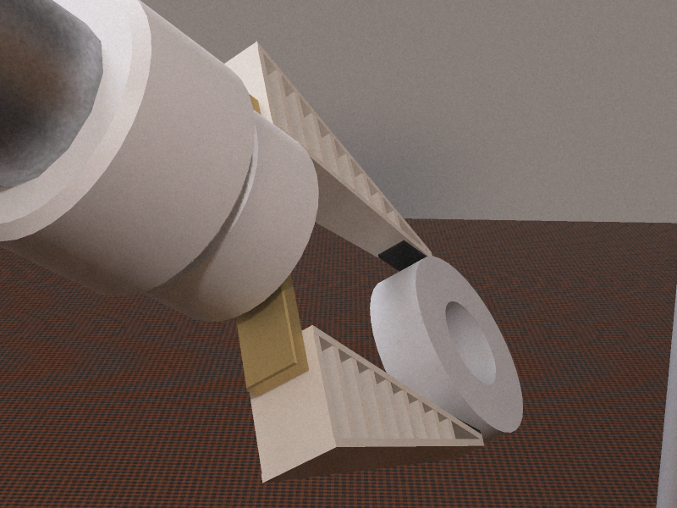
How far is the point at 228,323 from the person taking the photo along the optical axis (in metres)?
3.04

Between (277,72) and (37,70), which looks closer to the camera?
(37,70)

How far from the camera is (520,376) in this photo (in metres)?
2.70

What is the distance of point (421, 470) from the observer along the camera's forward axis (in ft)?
7.24

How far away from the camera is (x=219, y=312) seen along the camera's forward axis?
30.9cm

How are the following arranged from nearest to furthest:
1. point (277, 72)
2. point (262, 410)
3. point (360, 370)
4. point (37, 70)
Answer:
point (37, 70) → point (262, 410) → point (360, 370) → point (277, 72)

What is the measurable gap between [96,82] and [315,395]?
3.82 inches

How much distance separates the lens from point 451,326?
423 millimetres

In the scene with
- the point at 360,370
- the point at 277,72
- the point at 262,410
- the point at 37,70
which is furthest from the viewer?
the point at 277,72

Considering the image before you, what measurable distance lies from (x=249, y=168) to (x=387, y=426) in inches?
3.47

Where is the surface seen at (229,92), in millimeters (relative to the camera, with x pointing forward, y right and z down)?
(281, -26, -39)

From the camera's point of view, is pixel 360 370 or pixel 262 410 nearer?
pixel 262 410

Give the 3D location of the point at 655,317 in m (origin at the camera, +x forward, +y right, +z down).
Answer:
(3.148, 0.858, 0.173)

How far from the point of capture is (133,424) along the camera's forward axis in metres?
2.40

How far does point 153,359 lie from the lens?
109.25 inches

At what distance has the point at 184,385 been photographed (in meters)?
2.61

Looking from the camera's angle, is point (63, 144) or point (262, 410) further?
point (262, 410)

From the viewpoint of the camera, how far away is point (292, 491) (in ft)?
6.93

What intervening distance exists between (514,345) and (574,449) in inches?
24.64

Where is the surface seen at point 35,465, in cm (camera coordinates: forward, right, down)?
(220.3, -57.3, 40.0)

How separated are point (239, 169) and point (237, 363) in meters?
2.50

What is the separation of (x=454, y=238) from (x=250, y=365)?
3.70 metres

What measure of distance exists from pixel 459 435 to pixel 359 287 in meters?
3.01
